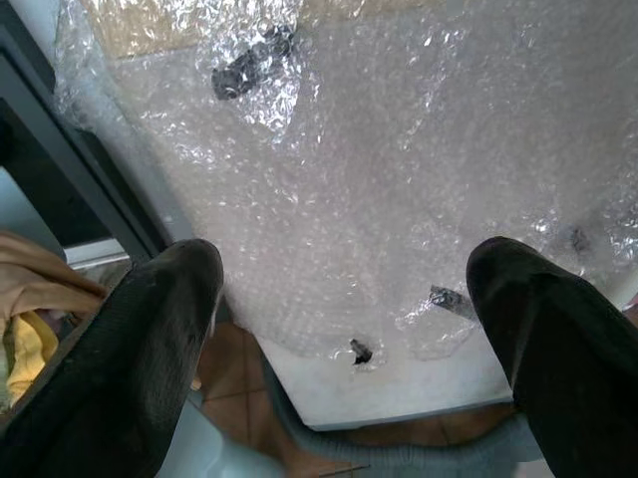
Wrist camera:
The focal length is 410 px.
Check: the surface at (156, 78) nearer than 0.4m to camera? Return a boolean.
True
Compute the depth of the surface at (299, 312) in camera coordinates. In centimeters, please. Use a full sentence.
Along the camera's viewing axis, the surface at (299, 312) is 37.9cm out.
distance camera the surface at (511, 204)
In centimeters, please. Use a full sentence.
Relative to the camera, the surface at (511, 204) sits at a depth of 30.9cm.
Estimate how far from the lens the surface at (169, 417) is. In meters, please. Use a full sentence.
From the lens, the surface at (169, 417) is about 0.074m away.
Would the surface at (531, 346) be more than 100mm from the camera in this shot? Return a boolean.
False
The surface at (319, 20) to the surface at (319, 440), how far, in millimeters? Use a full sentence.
The vector from the surface at (319, 20) to the surface at (319, 440) has a length of 815mm.
